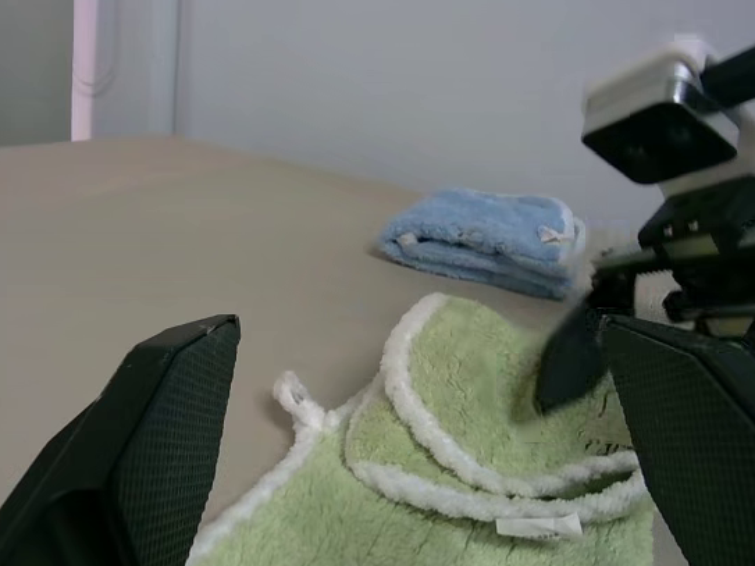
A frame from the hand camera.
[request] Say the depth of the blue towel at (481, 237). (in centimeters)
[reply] 37.3 centimeters
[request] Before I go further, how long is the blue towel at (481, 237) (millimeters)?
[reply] 126 millimeters
